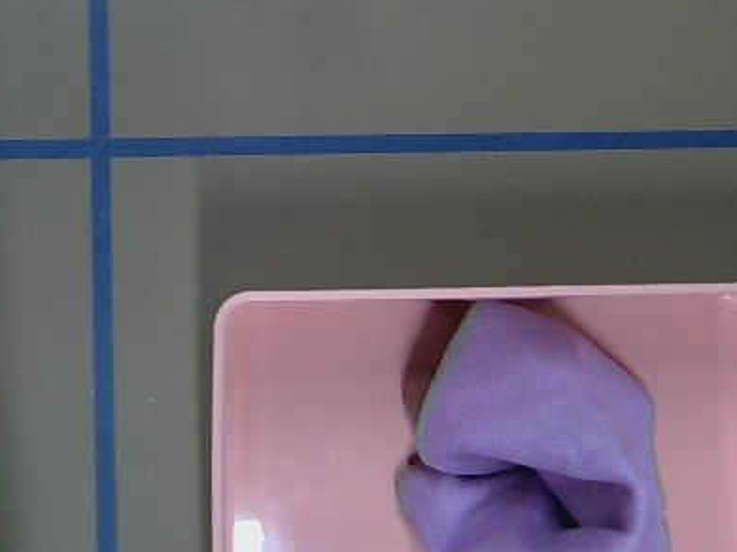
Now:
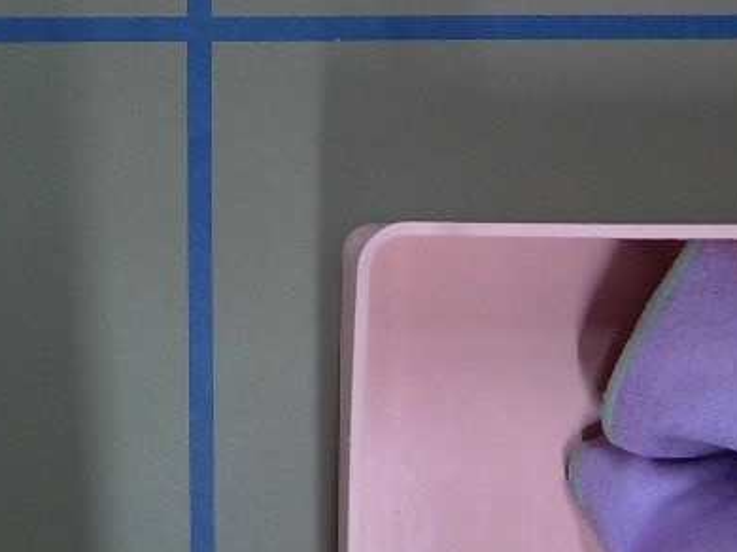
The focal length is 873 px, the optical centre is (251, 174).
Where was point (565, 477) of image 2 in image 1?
[396, 496]
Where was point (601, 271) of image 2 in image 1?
[418, 329]
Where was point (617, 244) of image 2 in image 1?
[428, 306]
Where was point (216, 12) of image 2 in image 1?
[113, 134]
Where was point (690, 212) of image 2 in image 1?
[481, 282]
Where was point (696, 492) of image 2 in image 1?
[491, 500]
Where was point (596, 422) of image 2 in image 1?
[415, 449]
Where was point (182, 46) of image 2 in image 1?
[87, 162]
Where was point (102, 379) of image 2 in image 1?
[23, 433]
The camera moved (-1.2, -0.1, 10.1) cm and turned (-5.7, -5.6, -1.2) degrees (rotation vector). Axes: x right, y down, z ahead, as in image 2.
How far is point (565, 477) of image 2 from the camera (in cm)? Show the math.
In image 1: (396, 496)
Lens distortion: small
Without the rotation = (396, 496) rotated by (5.7, 5.6, 1.2) degrees = (474, 410)
Shift in x = 474 - 565 = -91 px
Pixels from centre = 474 - 251 = 223 px
Depth = (focal length * move right - pixels from centre * move ahead) / shift = (873 * (-1.2) - 223 * 10.1) / (-91) = (-1047.6 - 2252.3) / (-91) = -3299.9 / (-91) = 36.3 cm
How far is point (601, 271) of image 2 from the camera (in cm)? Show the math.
In image 1: (418, 329)
Lens distortion: small
Without the rotation = (418, 329) rotated by (5.7, 5.6, 1.2) degrees = (503, 248)
Shift in x = 503 - 601 = -98 px
Pixels from centre = 503 - 251 = 252 px
Depth = (focal length * move right - pixels from centre * move ahead) / shift = (873 * (-1.2) - 252 * 10.1) / (-98) = (-1047.6 - 2545.2) / (-98) = -3592.8 / (-98) = 36.7 cm
